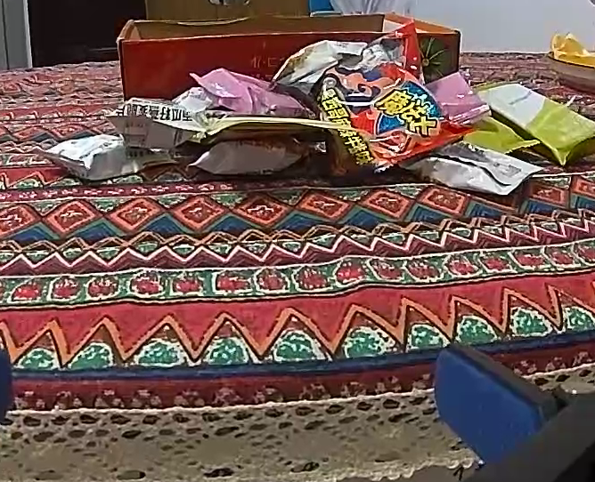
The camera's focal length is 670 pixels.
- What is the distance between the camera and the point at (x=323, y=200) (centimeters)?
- About 38.0 centimeters
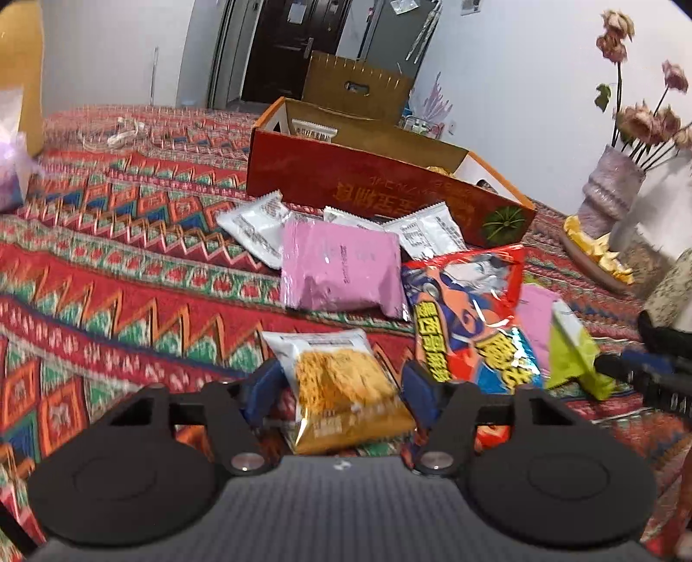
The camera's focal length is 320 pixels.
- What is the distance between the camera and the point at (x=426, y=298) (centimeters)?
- About 20.2 centimeters
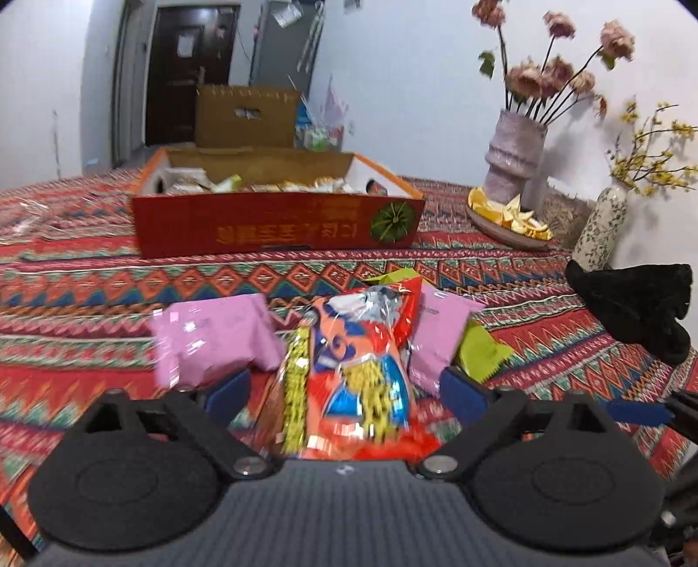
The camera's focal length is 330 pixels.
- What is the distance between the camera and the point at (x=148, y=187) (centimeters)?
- About 30.3 centimeters
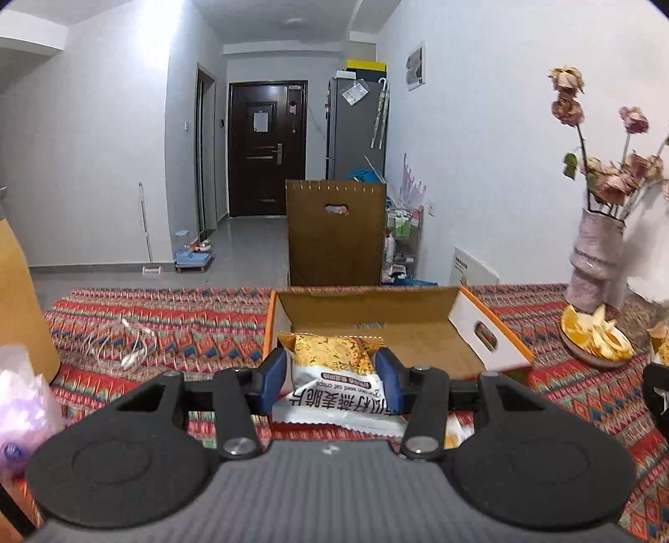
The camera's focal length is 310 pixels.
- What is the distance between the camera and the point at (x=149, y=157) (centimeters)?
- About 216.8 centimeters
